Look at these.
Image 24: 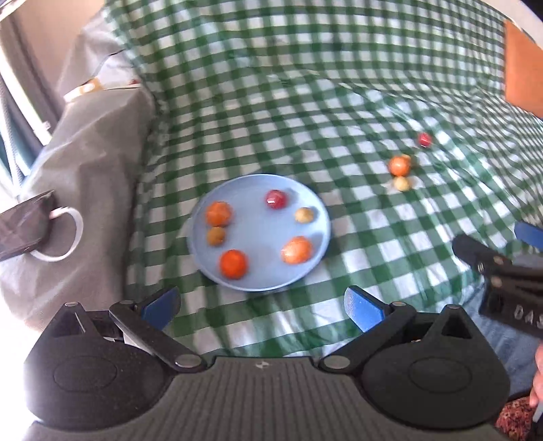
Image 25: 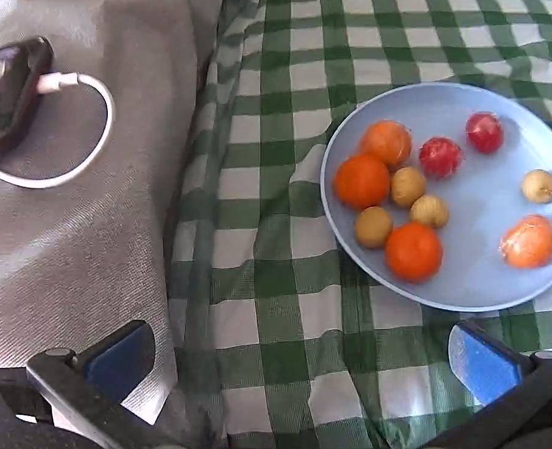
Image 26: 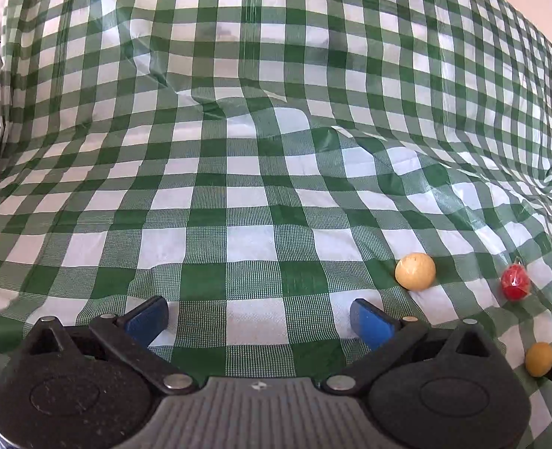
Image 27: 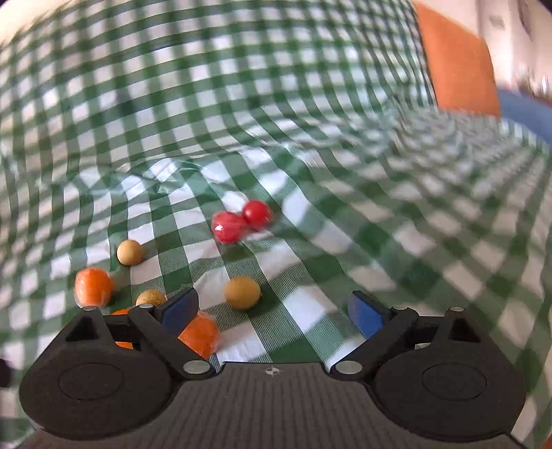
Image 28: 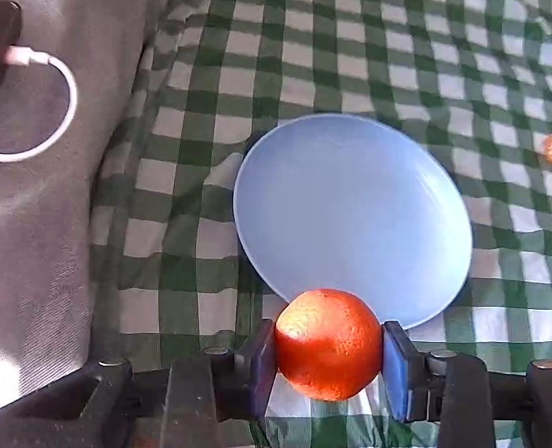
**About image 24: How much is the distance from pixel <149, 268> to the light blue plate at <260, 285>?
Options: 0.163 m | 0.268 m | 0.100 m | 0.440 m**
0.163 m

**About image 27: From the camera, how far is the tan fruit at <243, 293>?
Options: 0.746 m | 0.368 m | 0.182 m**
0.182 m

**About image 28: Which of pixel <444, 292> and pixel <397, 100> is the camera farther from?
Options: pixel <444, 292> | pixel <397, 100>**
pixel <397, 100>

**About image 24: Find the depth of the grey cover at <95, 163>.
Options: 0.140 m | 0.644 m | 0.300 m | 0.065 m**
0.300 m

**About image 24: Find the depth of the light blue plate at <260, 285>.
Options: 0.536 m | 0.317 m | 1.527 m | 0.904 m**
0.317 m

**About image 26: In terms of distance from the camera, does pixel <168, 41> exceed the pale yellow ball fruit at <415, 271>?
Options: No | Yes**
Yes

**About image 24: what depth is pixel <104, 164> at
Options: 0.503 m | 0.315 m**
0.315 m

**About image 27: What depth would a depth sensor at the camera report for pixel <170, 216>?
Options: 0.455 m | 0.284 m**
0.284 m

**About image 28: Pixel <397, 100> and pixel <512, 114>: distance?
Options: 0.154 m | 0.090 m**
0.154 m

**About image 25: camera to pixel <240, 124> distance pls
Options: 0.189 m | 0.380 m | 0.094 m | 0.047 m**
0.380 m

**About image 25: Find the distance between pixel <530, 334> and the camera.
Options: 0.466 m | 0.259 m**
0.259 m

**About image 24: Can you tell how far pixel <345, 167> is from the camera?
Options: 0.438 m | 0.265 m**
0.438 m

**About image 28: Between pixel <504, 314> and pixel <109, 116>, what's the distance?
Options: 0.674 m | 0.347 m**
0.347 m

